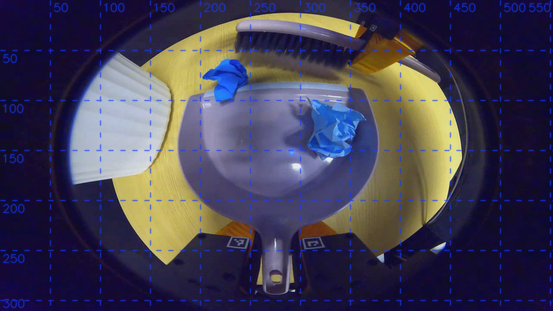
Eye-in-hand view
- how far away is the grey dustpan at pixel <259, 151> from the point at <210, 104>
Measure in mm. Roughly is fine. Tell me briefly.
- Straight-line distance, the point at <210, 104> to the grey dustpan at pixel <259, 151>: 88 millimeters.
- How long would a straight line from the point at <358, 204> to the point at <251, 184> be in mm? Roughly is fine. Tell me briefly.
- The point at <358, 204> and the point at <251, 184> are 138 millimeters apart.
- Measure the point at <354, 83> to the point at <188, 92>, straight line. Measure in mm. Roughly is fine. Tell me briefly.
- The estimated distance from the point at <188, 92> to the point at <354, 83> is 243 millimeters.
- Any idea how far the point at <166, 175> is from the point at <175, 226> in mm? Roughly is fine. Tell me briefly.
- Measured in 3D, the distance from the point at <166, 175> to the point at <175, 226> is 96 millimeters.
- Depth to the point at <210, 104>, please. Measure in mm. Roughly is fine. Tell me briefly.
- The point at <210, 104> is at a depth of 139 millimeters.
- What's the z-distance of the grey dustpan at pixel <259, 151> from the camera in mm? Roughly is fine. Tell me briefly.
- The z-distance from the camera to the grey dustpan at pixel <259, 151> is 144 millimeters.
